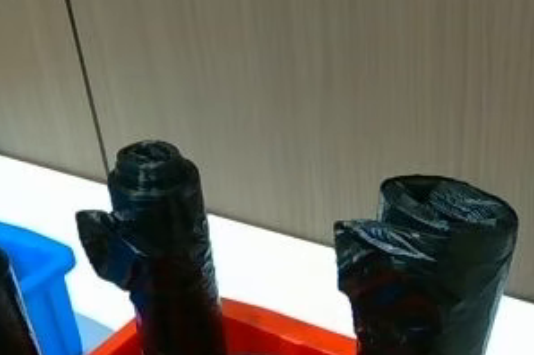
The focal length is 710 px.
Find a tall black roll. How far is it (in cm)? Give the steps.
Pixel: (149, 246)
Edge pixels: (96, 269), (211, 249)
Span in the image = sqrt((211 - 96)^2 + (269 - 249)^2) = 117 px
Physical span: about 5.0 cm
Depth = focal length * physical span / span in the image = 710 * 5.0 / 117 = 30.3 cm
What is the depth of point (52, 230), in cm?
59.1
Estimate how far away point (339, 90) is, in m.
0.455
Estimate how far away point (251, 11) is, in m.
0.467
